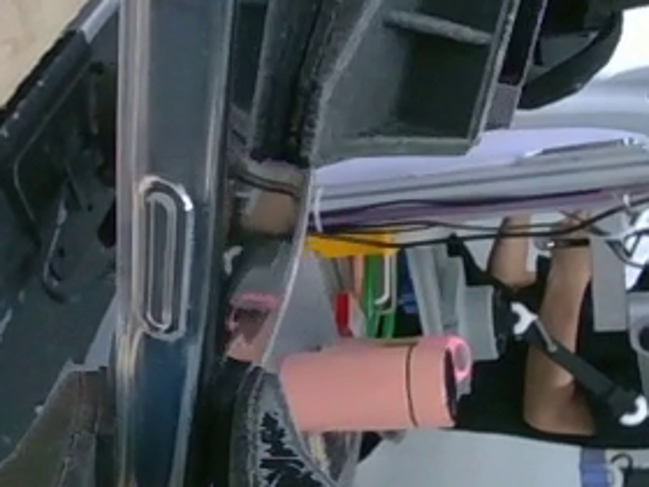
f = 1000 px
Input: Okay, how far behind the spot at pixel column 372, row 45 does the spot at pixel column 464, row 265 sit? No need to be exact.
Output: 144 cm
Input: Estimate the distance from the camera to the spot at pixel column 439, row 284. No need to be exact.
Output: 151 cm
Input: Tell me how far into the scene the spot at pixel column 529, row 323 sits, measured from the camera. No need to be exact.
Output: 151 cm
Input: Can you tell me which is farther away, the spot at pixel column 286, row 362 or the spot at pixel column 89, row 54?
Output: the spot at pixel column 286, row 362
